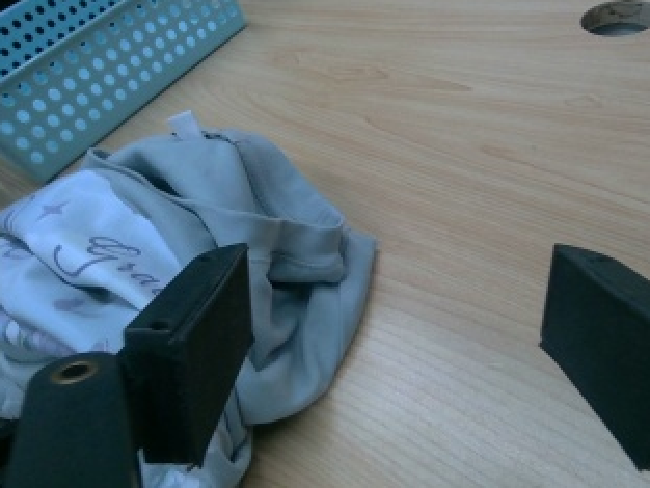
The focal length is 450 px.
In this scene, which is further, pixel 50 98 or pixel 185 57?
pixel 185 57

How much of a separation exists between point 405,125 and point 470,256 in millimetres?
120

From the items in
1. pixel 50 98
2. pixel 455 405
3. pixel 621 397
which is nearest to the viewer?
pixel 621 397

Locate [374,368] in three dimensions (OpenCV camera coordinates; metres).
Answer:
(0.023, 0.057, 0.205)

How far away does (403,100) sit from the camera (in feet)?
1.062

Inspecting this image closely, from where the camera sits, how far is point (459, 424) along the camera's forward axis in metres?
0.178

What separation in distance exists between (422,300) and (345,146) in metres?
0.138

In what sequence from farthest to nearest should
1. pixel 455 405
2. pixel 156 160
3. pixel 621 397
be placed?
pixel 156 160, pixel 455 405, pixel 621 397

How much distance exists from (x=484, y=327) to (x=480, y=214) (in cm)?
6.7

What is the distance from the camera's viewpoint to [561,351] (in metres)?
0.090

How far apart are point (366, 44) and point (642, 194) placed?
26.4 cm

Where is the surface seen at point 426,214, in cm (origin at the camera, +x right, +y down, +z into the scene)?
(5.7, -1.6, 25.0)

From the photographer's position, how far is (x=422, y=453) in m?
0.176

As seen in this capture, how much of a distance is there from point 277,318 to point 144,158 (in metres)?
0.099

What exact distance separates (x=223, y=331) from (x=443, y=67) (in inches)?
12.30

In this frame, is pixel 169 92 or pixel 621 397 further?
pixel 169 92

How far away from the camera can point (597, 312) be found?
78mm

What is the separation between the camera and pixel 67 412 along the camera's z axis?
59mm

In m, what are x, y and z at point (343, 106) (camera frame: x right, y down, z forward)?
(0.015, -0.104, 0.343)

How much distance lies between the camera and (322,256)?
0.705 ft

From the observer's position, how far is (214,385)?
0.079 m

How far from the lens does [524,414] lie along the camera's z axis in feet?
0.563

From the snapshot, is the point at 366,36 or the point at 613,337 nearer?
the point at 613,337
